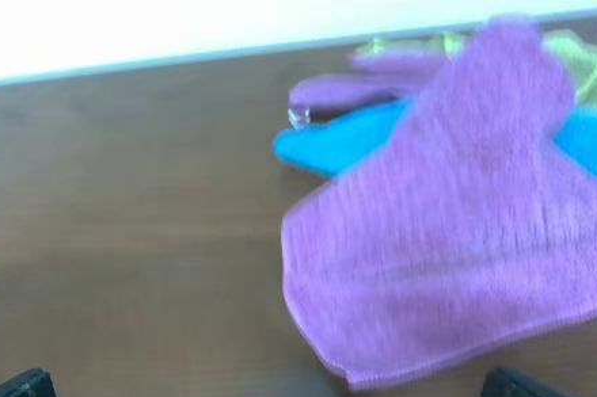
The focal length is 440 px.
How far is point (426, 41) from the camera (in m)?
0.538
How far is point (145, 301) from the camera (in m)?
0.302
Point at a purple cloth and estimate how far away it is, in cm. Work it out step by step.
Pixel: (457, 248)
Endpoints: (284, 279), (569, 158)
Size in pixels = √((569 − 284)² + (279 − 158)²) = 310 px
True size ≈ 17.8 cm
Depth = focal length × true size ÷ size in pixels = 440 × 17.8 ÷ 310 = 25.3 cm
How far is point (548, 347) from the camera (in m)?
0.247
